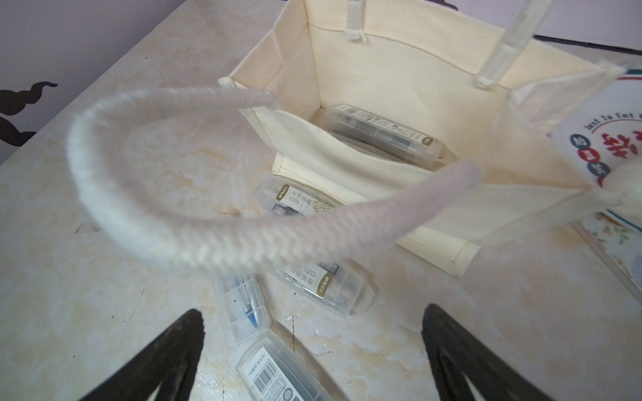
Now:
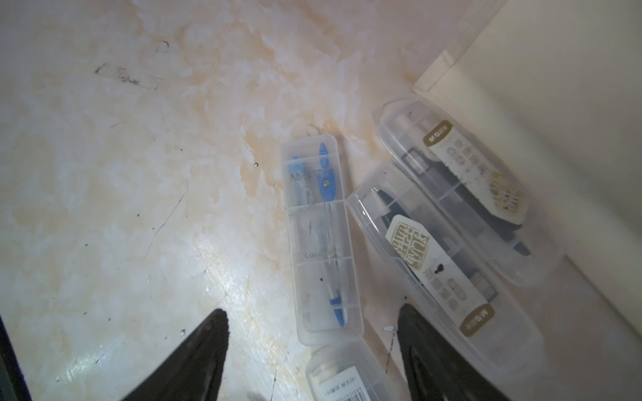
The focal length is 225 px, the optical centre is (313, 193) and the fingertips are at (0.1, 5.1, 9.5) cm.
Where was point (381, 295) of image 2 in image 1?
[279, 298]
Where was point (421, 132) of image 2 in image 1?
[275, 194]
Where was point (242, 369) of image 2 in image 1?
[200, 396]
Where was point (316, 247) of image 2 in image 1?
[231, 281]
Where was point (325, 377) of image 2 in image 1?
[247, 363]
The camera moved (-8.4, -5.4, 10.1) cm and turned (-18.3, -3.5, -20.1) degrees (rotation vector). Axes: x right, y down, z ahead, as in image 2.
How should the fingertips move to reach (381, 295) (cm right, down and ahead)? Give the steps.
Match in image 1: (279, 298)
Lens distortion: small
Corrected for the turn = (279, 298) rotated by (18.3, 3.5, 20.1) degrees = (276, 207)
Parallax in x = 276 - 381 = -105 px
Pixels from centre = 276 - 313 = -37 px
Depth = (focal length · move right - pixels from centre · move ahead) / parallax = (225 · (-8.4) - (-37) · 10.1) / (-105) = (-1890 - (-373.7)) / (-105) = -1516.3 / (-105) = 14.4 cm
Right of the camera ≈ 4.4 cm
Down from the camera ≈ 6.2 cm
Offset = (right, down, depth) - fingertips = (4.4, 6.2, 14.4) - (0.1, 5.1, 9.5) = (4.3, 1.1, 4.9) cm
If I closed now, would that point be between the fingertips? no
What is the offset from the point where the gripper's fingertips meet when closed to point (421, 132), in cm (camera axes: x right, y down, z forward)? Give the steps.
Match in image 1: (275, 194)
Lens distortion: small
Corrected for the turn = (275, 194) rotated by (18.3, 3.5, 20.1) degrees = (302, 110)
Parallax in x = 302 - 421 = -119 px
Pixels from centre = 302 - 313 = -11 px
Depth = (focal length · move right - pixels from centre · move ahead) / parallax = (225 · (-8.4) - (-11) · 10.1) / (-119) = (-1890 - (-111.1)) / (-119) = -1778.9 / (-119) = 14.9 cm
Right of the camera ≈ 7.2 cm
Down from the camera ≈ -3.8 cm
Offset = (right, down, depth) - fingertips = (7.2, -3.8, 14.9) - (0.1, 5.1, 9.5) = (7.1, -8.9, 5.4) cm
If I closed now, would that point be between the fingertips? no
